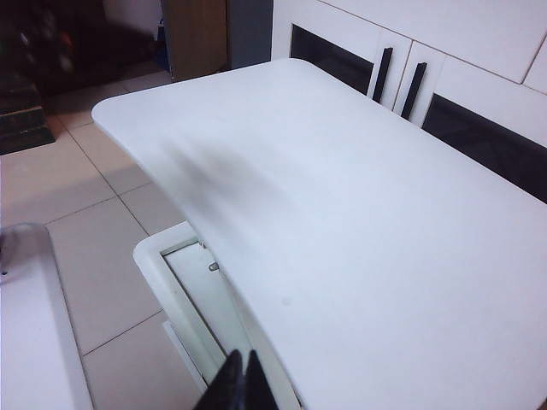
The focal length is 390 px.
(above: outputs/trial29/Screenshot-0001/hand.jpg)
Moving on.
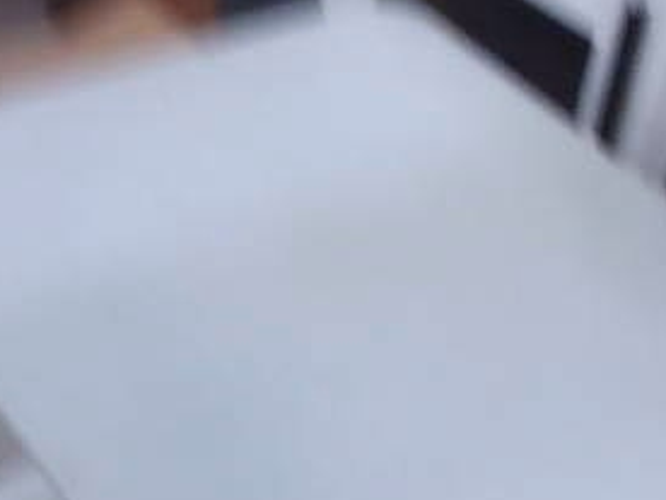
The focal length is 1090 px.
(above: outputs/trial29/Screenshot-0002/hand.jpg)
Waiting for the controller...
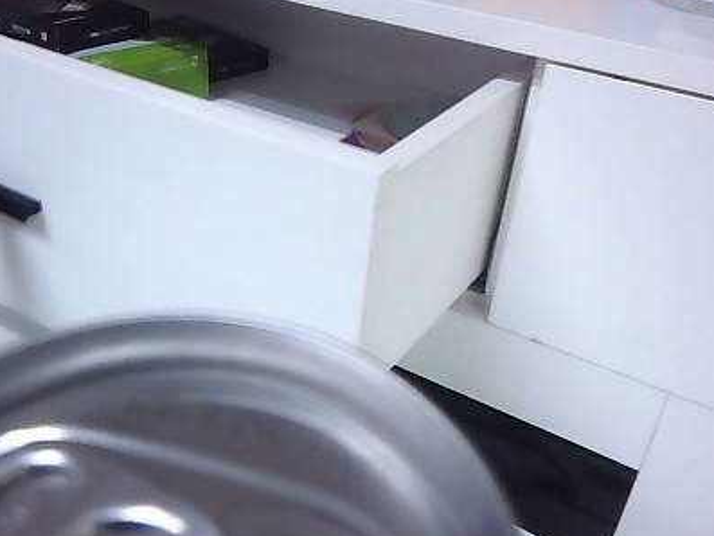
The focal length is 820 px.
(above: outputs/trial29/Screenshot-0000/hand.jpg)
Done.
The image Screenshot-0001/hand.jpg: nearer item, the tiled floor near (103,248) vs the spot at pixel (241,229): The spot at pixel (241,229)
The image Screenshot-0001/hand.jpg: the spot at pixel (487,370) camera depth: 14.7 in
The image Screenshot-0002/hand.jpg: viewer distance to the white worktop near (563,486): 21.7 in
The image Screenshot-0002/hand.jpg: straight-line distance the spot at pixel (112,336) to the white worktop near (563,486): 10.2 in
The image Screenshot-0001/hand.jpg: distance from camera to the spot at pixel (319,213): 20.2 in
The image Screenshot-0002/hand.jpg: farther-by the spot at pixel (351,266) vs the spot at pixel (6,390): 3.6 in
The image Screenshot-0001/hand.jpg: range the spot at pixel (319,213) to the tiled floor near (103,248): 46.1 in
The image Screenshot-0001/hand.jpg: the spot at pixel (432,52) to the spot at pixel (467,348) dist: 19.5 in
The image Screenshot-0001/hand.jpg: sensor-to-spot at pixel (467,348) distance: 15.2 in
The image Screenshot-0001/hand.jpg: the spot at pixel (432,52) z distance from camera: 26.2 in
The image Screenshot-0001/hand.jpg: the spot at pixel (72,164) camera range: 70.4 in
